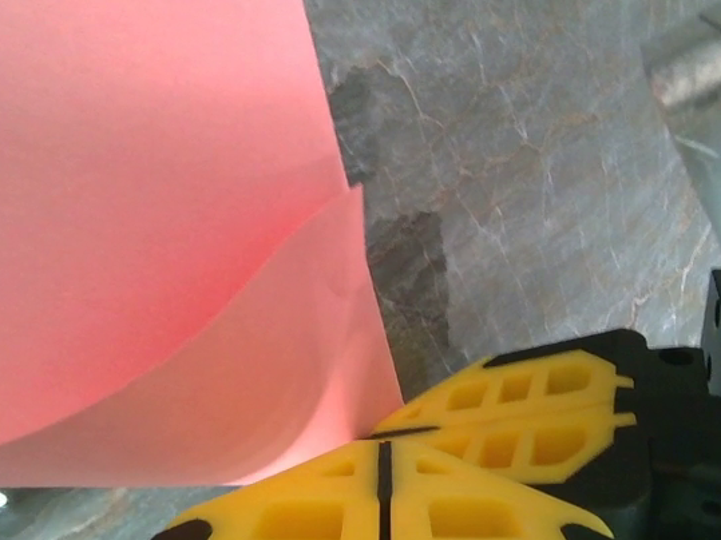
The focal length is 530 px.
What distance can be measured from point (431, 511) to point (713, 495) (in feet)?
0.137

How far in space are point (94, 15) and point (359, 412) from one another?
9.6cm

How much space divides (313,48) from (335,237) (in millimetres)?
38

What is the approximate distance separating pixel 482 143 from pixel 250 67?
6.5 centimetres

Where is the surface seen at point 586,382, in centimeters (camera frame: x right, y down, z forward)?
(4.8, 2.4, 11.0)

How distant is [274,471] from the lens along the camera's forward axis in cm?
11.5

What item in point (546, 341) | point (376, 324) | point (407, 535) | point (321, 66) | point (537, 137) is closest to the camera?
point (407, 535)

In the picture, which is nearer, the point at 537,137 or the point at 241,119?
the point at 241,119

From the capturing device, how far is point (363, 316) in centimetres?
12.3

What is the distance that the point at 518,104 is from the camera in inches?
5.54

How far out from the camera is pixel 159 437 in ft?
0.319

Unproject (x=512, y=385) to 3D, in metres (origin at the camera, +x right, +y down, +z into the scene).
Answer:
(0.036, 0.027, 0.121)

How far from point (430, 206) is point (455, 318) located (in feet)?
0.112

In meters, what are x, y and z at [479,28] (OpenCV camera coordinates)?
(0.029, -0.058, 0.126)

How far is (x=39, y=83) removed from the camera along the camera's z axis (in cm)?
7.6

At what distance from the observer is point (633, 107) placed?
0.582 ft

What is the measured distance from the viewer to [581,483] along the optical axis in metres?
0.083

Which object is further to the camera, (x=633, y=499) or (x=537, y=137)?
(x=537, y=137)

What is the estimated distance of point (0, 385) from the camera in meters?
0.081

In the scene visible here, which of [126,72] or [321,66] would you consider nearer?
[126,72]

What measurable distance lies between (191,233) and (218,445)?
0.042 meters

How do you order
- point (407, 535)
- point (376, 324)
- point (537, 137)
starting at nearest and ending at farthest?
point (407, 535), point (376, 324), point (537, 137)

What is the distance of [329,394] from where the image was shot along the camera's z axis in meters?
0.121
